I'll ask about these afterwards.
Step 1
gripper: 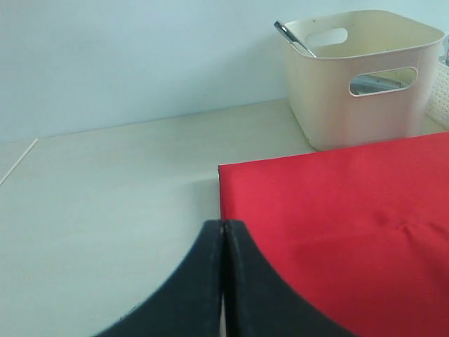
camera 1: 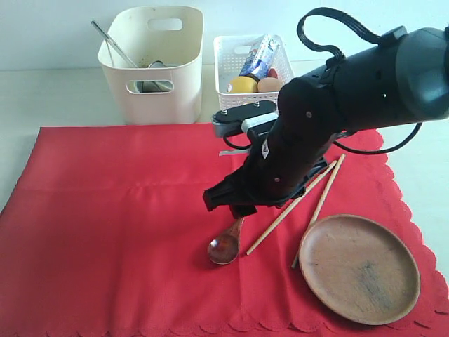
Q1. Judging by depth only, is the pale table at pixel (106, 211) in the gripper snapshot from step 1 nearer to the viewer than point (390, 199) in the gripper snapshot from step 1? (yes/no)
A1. no

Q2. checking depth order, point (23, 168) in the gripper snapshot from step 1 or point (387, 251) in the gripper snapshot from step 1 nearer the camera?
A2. point (387, 251) in the gripper snapshot from step 1

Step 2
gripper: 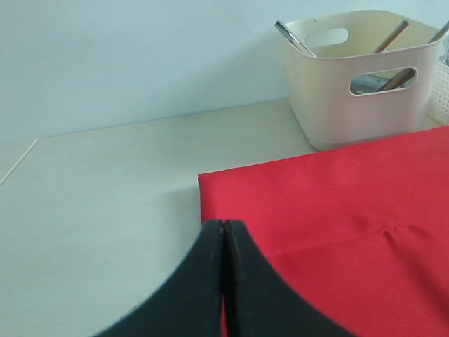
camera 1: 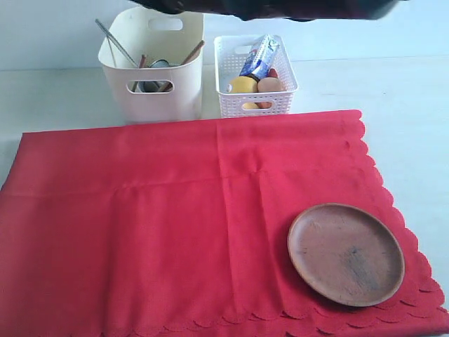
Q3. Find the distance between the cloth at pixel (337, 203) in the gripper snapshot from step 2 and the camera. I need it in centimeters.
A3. ~37.6 cm

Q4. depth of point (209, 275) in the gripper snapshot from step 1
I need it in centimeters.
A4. ~8.1 cm

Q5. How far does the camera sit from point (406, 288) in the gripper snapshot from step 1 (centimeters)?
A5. ~29.6 cm

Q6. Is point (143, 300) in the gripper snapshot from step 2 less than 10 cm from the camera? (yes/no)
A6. no

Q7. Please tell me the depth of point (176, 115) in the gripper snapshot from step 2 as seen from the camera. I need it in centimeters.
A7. ~66.5 cm

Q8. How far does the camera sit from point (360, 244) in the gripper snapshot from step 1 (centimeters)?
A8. ~34.3 cm

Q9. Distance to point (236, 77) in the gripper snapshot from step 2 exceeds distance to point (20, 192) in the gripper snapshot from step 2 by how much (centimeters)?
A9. ~12.5 cm

